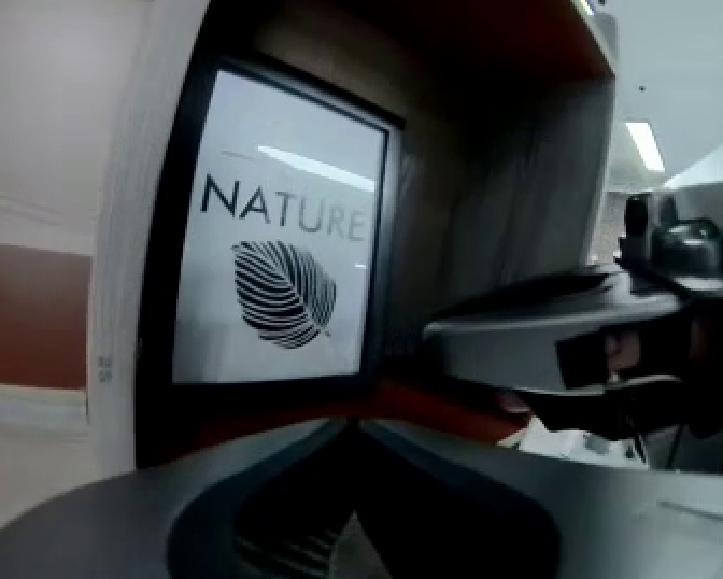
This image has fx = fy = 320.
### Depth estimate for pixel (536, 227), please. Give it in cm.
23.7

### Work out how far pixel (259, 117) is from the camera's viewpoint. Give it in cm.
16.5

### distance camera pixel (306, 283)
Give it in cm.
19.7

